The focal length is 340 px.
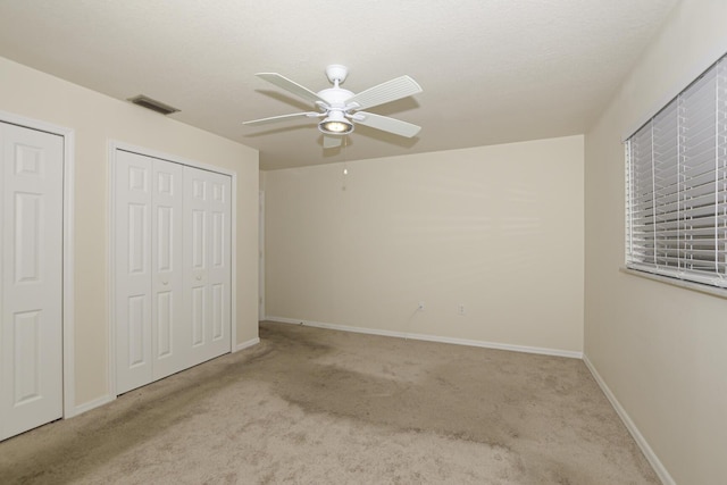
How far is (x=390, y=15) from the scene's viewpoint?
70.1 inches

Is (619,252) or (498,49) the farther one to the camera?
(619,252)

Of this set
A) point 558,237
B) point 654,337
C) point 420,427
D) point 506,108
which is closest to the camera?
point 654,337

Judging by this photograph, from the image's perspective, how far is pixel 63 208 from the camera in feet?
8.32

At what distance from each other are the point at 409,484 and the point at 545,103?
300 centimetres

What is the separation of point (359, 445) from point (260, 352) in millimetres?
2193

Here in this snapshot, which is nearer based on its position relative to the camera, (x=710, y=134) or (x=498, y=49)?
(x=710, y=134)

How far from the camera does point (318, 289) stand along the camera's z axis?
5297mm

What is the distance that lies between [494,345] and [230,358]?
3.12 metres

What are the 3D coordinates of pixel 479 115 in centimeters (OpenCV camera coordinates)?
(108, -118, 319)

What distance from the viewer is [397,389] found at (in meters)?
3.08

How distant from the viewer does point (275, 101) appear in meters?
2.87

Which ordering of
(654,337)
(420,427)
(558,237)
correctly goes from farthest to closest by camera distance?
(558,237)
(420,427)
(654,337)

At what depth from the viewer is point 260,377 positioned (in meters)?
3.30

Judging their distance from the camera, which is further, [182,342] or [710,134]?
[182,342]

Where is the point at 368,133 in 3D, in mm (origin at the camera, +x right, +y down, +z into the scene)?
(56, -1192, 3764)

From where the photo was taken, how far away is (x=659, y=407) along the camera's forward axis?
194cm

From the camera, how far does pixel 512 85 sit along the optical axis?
257 centimetres

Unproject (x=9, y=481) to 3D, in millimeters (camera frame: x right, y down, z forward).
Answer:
(-1925, 1298, 1874)

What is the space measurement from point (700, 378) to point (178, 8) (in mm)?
3055

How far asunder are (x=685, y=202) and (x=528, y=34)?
47.4 inches

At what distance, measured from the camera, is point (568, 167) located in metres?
3.87

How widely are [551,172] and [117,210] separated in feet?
14.4
